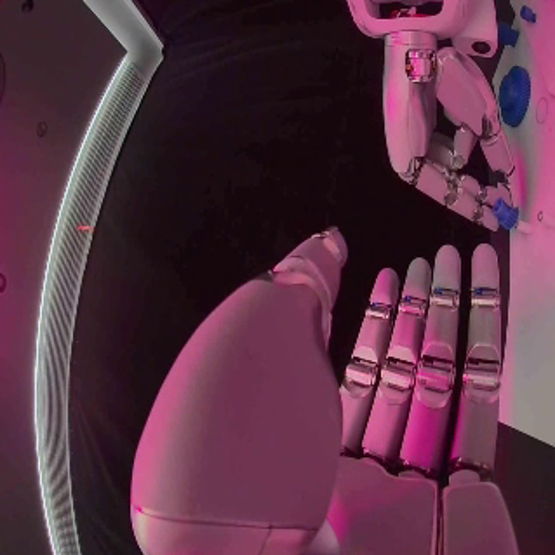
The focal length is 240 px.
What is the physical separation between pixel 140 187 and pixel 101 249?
0.30 meters

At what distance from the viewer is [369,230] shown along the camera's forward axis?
0.58m

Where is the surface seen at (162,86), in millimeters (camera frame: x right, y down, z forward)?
(-630, -827, 1075)

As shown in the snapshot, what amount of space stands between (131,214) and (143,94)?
0.67 meters

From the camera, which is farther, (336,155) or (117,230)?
(117,230)

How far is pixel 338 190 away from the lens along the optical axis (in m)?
0.62

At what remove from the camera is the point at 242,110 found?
80.7cm

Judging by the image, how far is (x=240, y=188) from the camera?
2.398 ft

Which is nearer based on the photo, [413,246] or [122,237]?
[413,246]

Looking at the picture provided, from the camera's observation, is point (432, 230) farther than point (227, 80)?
No

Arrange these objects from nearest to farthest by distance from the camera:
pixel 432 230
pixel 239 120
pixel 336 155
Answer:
pixel 432 230, pixel 336 155, pixel 239 120

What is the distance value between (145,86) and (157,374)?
4.132 ft

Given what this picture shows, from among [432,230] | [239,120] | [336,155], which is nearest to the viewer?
[432,230]

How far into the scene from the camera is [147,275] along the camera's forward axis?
0.81 meters

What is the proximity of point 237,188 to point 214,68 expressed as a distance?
0.61m

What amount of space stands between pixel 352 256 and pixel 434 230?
22.5 centimetres

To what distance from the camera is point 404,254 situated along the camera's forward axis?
0.54 meters

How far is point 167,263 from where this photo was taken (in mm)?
784

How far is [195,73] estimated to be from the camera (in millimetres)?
986

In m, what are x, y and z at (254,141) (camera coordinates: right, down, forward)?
(-0.081, -0.359, 0.752)

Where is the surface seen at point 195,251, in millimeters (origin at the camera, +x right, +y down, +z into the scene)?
(-262, -70, 748)

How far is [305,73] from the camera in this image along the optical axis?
0.75 metres

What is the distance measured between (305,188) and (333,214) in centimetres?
10.5
